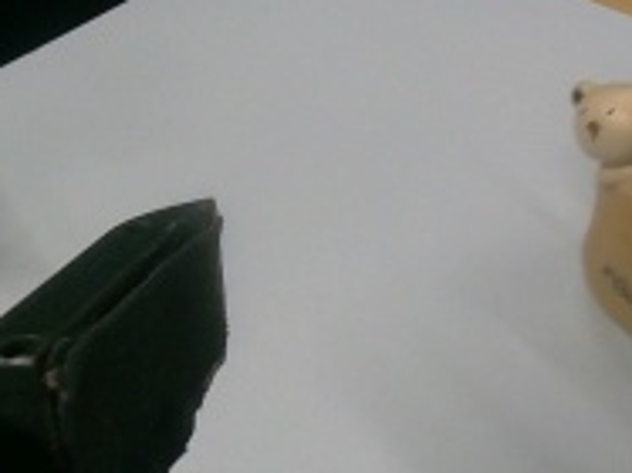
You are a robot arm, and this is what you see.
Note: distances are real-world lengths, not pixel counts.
From the spot at column 1, row 461 to the spot at column 241, row 214 it is 30.6 centimeters.
Relative to the camera, the spot at column 616, row 224 sits at a depth of 22.4 centimeters.
Out of the spot at column 285, row 457 and the spot at column 228, row 184, the one further from the camera is the spot at column 228, row 184.
The image puts the spot at column 454, row 201 at a depth of 33.7 centimeters.
From the camera's viewpoint, the farther of the spot at column 241, row 214 and the spot at column 1, row 461 is the spot at column 241, row 214.
